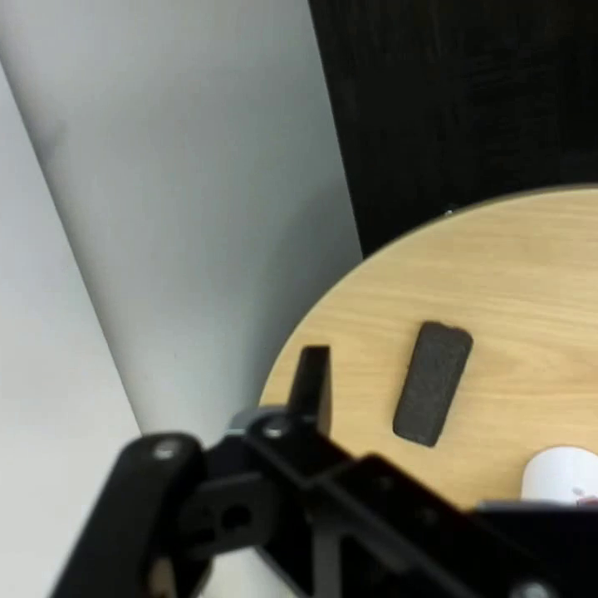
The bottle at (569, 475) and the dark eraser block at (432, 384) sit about 0.150 metres from each other.
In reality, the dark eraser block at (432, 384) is 0.049 metres wide.
